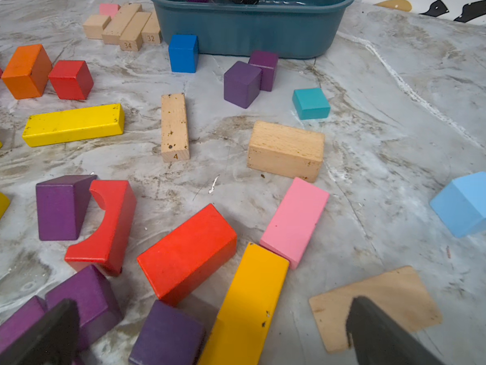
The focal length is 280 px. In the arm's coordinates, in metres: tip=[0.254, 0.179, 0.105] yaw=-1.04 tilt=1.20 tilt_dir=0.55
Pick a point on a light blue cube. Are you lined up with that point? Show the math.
Light blue cube: at (473, 203)
Spot straight below the gripper: (222, 354)
Gap right in the image: about 0.170 m
Gap up in the image: about 0.078 m
Image right, in the arm's axes = (cos(yaw), sin(yaw)) = (cos(-1.04), sin(-1.04)) = (0.506, -0.862)
Image up, in the arm's axes = (-sin(yaw), cos(yaw)) = (0.862, 0.506)
Move = gap right * image right + gap up * image up = 0.170 * (0.506, -0.862) + 0.078 * (0.862, 0.506) = (0.153, -0.107) m
Target = tip + move = (0.254, 0.179) + (0.153, -0.107) = (0.407, 0.072) m
Distance to move = sqrt(0.153^2 + (-0.107)^2) = 0.187 m
Lined up (within 0.02 m)? 0.187 >= 0.02, so no
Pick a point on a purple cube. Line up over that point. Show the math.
Purple cube: at (164, 354)
Spot straight below the gripper: (222, 354)
Gap right in the image: about -0.029 m
Gap up in the image: about -0.003 m
Image right, in the arm's axes = (cos(yaw), sin(yaw)) = (cos(-1.04), sin(-1.04)) = (0.506, -0.862)
Image up, in the arm's axes = (-sin(yaw), cos(yaw)) = (0.862, 0.506)
Move = gap right * image right + gap up * image up = -0.029 * (0.506, -0.862) + (-0.003) * (0.862, 0.506) = (-0.017, 0.023) m
Target = tip + move = (0.254, 0.179) + (-0.017, 0.023) = (0.237, 0.202) m
Distance to move = sqrt((-0.017)^2 + 0.023^2) = 0.029 m
Lined up to begin with (within 0.02 m)? 0.029 >= 0.02, so no
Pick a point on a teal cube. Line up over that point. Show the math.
Teal cube: at (309, 100)
Spot straight below the gripper: (222, 354)
Gap right in the image: about 0.089 m
Gap up in the image: about 0.198 m
Image right, in the arm's axes = (cos(yaw), sin(yaw)) = (cos(-1.04), sin(-1.04)) = (0.506, -0.862)
Image up, in the arm's axes = (-sin(yaw), cos(yaw)) = (0.862, 0.506)
Move = gap right * image right + gap up * image up = 0.089 * (0.506, -0.862) + 0.198 * (0.862, 0.506) = (0.216, 0.023) m
Target = tip + move = (0.254, 0.179) + (0.216, 0.023) = (0.470, 0.202) m
Distance to move = sqrt(0.216^2 + 0.023^2) = 0.217 m
Lined up to begin with (within 0.02 m)? 0.217 >= 0.02, so no
